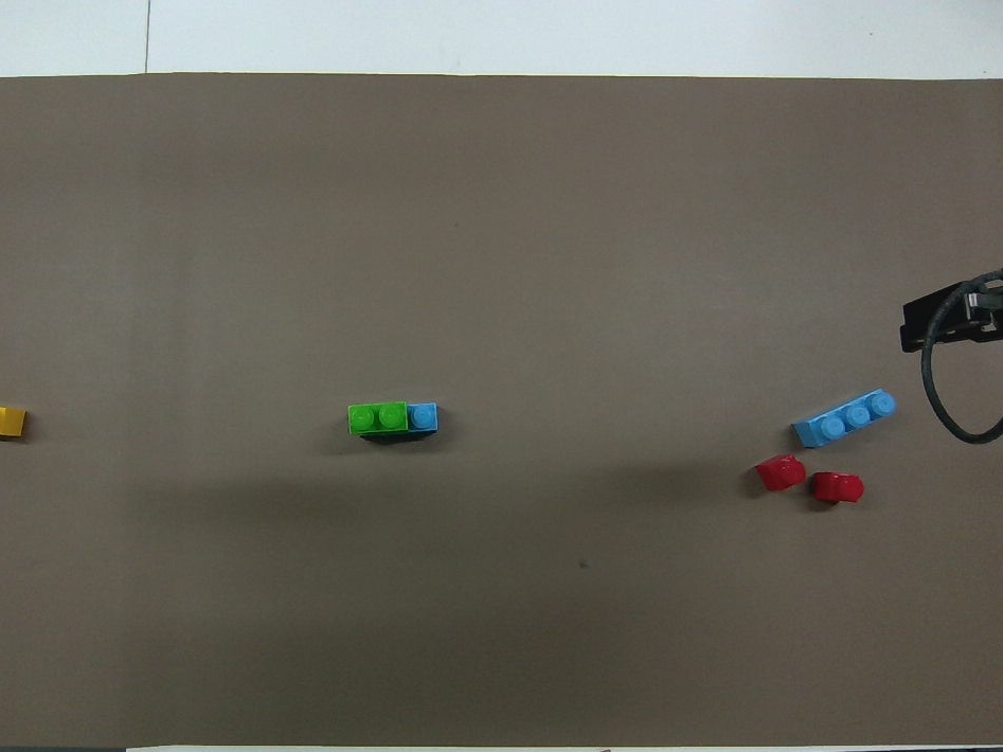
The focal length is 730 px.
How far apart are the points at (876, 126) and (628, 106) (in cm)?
30.4
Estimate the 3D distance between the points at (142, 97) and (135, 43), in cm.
7.6
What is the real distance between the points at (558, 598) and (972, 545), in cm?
48.5
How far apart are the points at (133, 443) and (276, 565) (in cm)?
21.8
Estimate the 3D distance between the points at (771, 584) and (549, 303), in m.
0.415
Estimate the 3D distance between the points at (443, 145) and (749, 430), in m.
0.500
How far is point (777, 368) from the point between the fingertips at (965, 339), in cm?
29.0
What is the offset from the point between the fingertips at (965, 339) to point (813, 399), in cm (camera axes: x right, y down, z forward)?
2.8, 5.4, 28.8
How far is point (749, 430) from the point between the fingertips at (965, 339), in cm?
30.4
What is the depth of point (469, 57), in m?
0.906
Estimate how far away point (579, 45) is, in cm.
90.8
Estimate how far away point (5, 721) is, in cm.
80.9
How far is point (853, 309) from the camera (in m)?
0.873
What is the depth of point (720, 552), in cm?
83.8
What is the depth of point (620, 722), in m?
0.812
